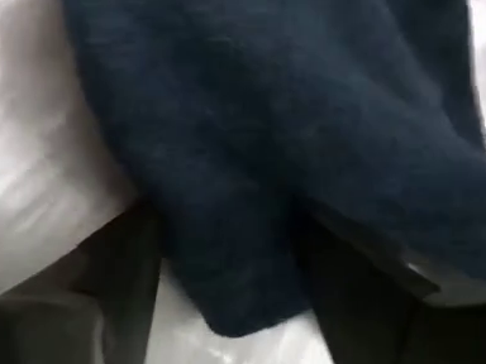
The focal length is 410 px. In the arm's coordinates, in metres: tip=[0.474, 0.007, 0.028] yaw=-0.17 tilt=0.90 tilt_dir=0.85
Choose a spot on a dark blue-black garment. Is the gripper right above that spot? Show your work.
Dark blue-black garment: pixel (317, 108)
Spot straight below the gripper: (227, 216)
Gap right in the picture ~ 0.012 m
Gap up in the picture ~ 0.026 m
Picture right, in the arm's axes = (cos(yaw), sin(yaw)) = (cos(-0.17), sin(-0.17)) = (0.986, -0.169)
Picture up, in the arm's axes = (-sin(yaw), cos(yaw)) = (0.169, 0.986)
Move = gap right * picture right + gap up * picture up = 0.012 * (0.986, -0.169) + 0.026 * (0.169, 0.986) = (0.016, 0.024) m
Goal = tip + move = (0.474, 0.007) + (0.016, 0.024) = (0.490, 0.031) m
Distance to move = sqrt(0.016**2 + 0.024**2) = 0.029 m
Lined up (within 0.02 m)? 0.029 >= 0.02, so no
